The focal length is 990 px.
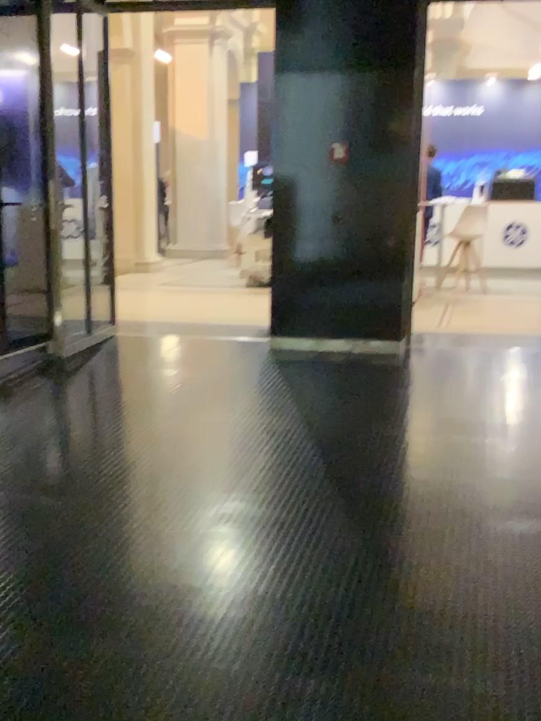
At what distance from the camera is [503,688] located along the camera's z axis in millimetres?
2816

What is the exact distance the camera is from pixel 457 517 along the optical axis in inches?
153

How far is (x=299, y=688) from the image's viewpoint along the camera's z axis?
9.27 feet

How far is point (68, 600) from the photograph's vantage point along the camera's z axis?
11.4 feet

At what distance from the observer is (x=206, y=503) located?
14.1 feet

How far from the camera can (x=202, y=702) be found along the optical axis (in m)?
2.75

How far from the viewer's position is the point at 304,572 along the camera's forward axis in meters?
3.65

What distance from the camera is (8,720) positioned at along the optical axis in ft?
8.59

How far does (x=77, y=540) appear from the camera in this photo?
154 inches
